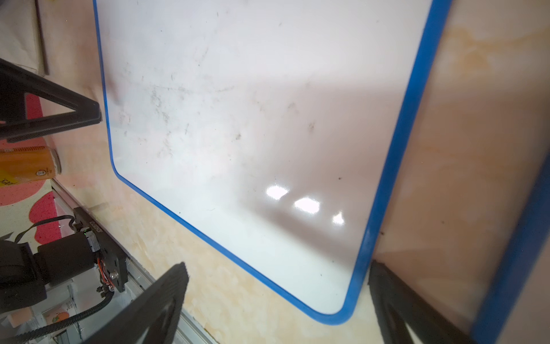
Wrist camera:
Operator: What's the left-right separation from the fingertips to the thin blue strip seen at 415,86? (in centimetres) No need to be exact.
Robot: 6 centimetres right.
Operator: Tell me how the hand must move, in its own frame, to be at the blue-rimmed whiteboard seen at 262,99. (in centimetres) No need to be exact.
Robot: 1 centimetre left, 7 centimetres up and 6 centimetres forward.
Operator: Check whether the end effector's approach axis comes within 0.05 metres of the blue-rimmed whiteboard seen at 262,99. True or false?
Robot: False.
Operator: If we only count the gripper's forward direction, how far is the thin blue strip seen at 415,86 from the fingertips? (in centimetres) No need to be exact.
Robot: Approximately 2 centimetres.
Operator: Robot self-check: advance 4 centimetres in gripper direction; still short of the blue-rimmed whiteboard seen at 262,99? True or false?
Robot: True.
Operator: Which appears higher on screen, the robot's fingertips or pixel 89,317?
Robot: In the photo, the robot's fingertips appear higher than pixel 89,317.
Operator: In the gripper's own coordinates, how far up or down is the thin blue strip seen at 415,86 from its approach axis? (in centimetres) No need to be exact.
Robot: The up/down offset of the thin blue strip seen at 415,86 from the tool axis, in the tool frame, is 8 centimetres up.
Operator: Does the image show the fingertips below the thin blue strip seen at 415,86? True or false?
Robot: True.
